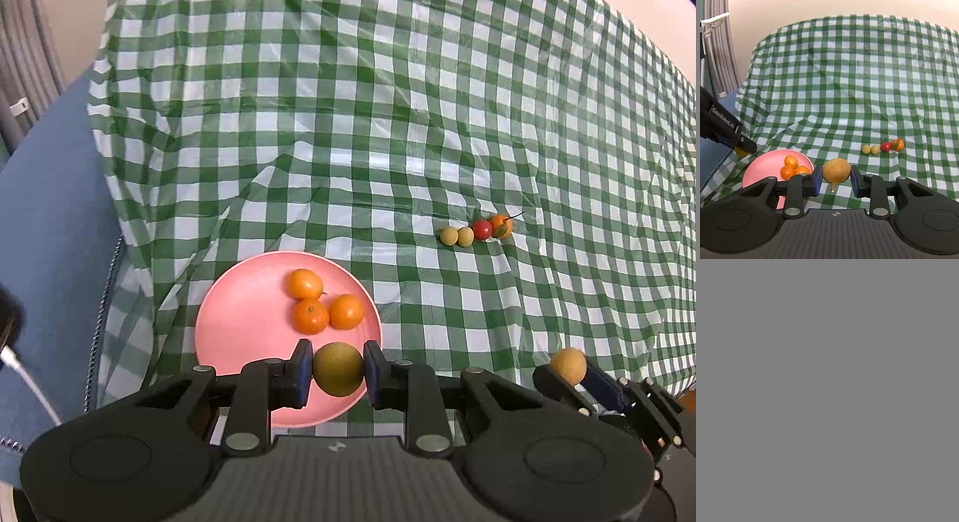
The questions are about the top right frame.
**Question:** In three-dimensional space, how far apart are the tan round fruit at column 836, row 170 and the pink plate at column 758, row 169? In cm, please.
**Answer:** 34.1 cm

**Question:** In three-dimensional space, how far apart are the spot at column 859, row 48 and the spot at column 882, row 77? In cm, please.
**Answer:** 16.4 cm

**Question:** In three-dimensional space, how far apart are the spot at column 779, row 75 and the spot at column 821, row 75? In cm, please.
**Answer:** 19.7 cm

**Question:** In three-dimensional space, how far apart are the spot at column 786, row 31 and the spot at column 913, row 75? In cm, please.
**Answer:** 62.7 cm

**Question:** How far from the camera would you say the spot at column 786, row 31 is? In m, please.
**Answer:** 0.599 m

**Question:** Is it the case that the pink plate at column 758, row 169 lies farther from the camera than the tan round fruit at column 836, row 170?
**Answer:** yes

